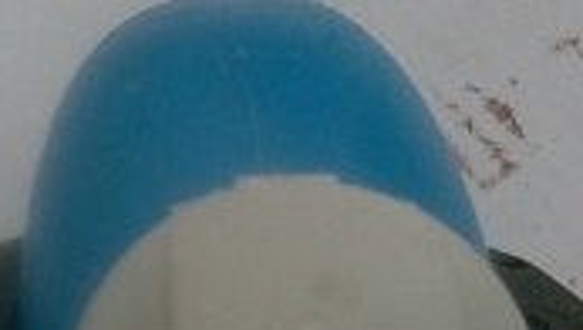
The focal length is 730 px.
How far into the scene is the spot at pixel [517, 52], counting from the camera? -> The camera is 26.3cm from the spot at pixel [517, 52].
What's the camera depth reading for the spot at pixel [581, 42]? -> Maybe 26.7cm.
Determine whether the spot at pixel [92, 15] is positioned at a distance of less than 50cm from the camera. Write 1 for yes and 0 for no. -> 1
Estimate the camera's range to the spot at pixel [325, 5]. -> 25.6cm from the camera.
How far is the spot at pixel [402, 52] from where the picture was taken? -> That's 25.8cm.
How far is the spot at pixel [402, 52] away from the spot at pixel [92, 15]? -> Straight line: 10.4cm.
